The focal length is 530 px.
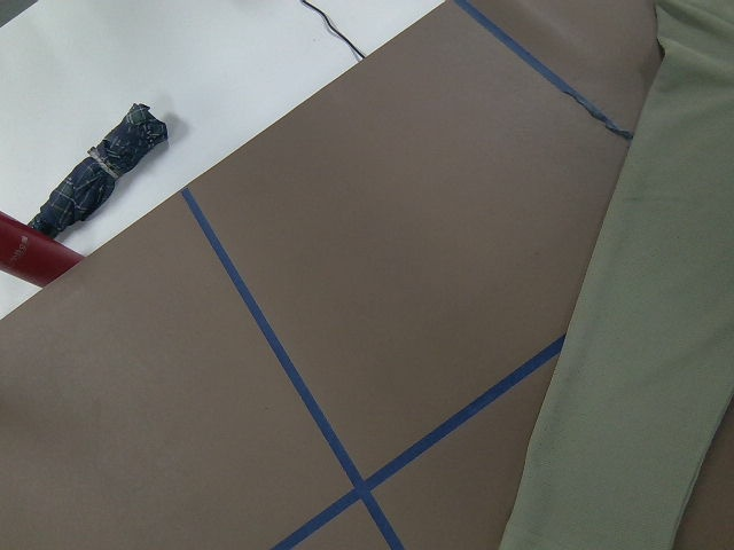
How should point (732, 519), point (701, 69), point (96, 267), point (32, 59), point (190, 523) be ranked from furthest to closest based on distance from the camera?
point (32, 59) → point (96, 267) → point (701, 69) → point (190, 523) → point (732, 519)

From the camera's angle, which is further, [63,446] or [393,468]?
[63,446]

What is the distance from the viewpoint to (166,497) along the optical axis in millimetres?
506

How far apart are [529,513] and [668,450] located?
12.1 centimetres

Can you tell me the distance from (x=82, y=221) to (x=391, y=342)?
53.6 centimetres

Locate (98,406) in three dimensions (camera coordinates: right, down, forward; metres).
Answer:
(-0.282, 0.134, 0.558)

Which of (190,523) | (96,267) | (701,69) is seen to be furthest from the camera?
(96,267)

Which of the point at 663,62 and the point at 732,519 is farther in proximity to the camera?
the point at 663,62

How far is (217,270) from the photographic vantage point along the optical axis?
1.915 feet

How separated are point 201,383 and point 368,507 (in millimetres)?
208

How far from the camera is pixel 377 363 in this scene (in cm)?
50.5

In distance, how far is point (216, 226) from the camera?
1.986 feet

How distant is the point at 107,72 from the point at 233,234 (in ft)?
1.635

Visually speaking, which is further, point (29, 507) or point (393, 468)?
point (29, 507)

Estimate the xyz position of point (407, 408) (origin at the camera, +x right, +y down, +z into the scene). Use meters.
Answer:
(0.036, 0.118, 0.484)

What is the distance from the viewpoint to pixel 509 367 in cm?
47.6

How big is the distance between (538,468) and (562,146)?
31.3 cm

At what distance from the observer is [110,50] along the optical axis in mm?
902

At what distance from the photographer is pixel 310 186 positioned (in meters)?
0.595

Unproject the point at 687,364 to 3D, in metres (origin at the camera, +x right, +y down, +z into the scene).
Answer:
(0.265, 0.072, 0.441)

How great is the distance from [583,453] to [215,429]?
33.5 centimetres

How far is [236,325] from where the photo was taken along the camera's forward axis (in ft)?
1.817

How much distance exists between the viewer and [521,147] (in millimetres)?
551
